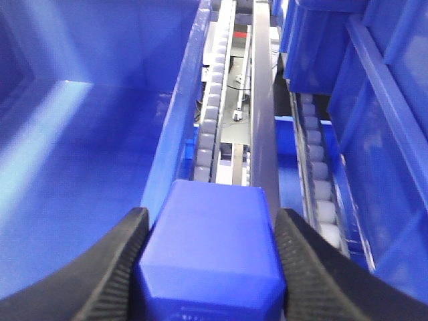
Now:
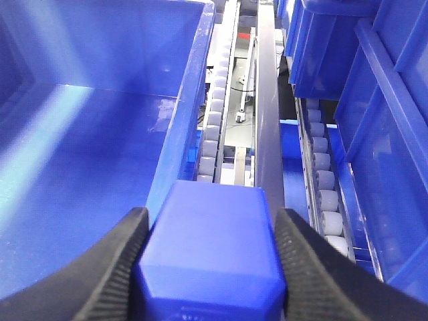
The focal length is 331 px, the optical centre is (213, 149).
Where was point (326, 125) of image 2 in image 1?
[320, 120]
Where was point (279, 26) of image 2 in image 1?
[275, 24]
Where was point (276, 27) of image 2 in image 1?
[271, 24]
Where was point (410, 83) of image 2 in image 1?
[398, 75]
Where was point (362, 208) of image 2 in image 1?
[354, 198]
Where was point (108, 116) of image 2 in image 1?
[106, 111]
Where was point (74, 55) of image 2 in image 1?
[73, 52]
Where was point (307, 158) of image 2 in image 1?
[301, 151]
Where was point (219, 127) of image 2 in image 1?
[215, 121]
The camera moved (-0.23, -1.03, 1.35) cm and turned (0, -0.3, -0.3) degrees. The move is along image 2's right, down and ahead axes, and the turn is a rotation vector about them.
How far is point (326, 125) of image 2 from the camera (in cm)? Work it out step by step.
Match in image 1: (320, 120)
Lens distortion: small
Corrected for the turn = (320, 120) rotated by (0, 0.3, 0.3) degrees = (322, 121)
Parallax in x = 322 - 326 = -4 px, too small to triangulate
Depth ~ 57.8 cm
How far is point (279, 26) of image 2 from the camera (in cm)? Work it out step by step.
Match in image 1: (275, 24)
Lens distortion: small
Corrected for the turn = (275, 24) rotated by (0, 0.3, 0.3) degrees = (277, 24)
Parallax in x = 277 - 279 = -2 px, too small to triangulate
Depth ~ 82.3 cm
